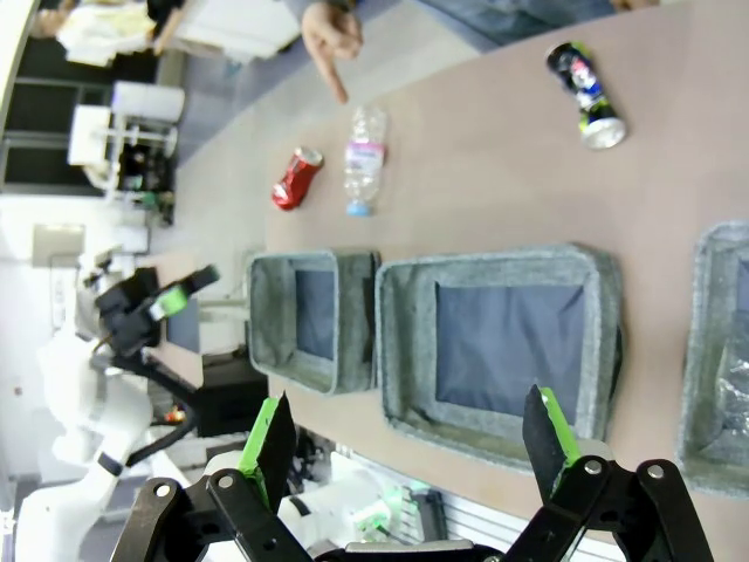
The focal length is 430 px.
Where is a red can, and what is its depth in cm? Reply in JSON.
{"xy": [295, 178], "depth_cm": 76.7}
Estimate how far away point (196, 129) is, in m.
4.24
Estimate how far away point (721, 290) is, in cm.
29.7
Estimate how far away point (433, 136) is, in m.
0.57
